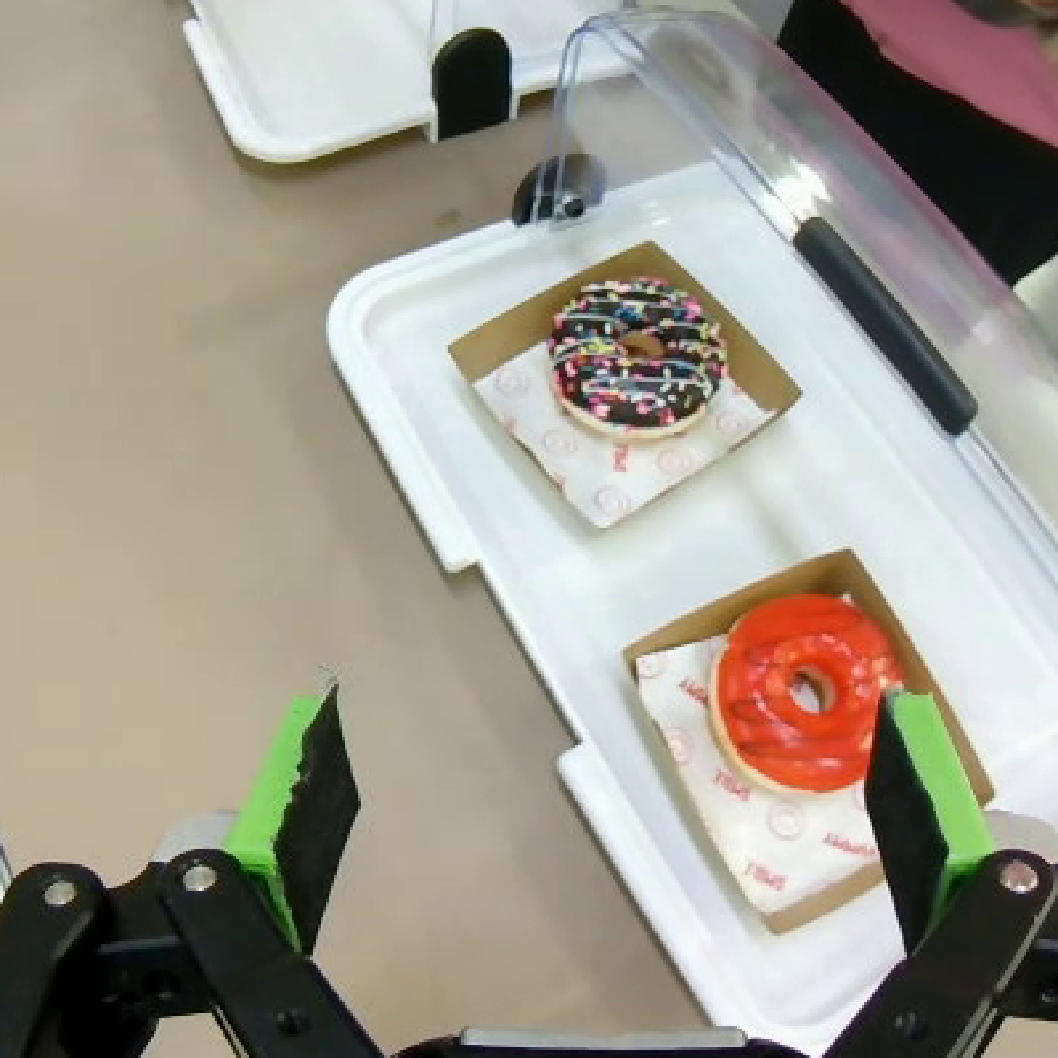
Query: gripper aperture needed for the sprinkled chocolate donut at (632,348)?
(A) 91 millimetres
(B) 179 millimetres
(C) 46 millimetres
Result: A
Query: Depth-wise, which is further back, the red donut at (796,643) or the sprinkled chocolate donut at (632,348)?
(A) the red donut
(B) the sprinkled chocolate donut
Result: B
Query: What's the spatial distance between the sprinkled chocolate donut at (632,348) and the red donut at (796,643)?
(A) 109 millimetres
(B) 173 millimetres
Result: B
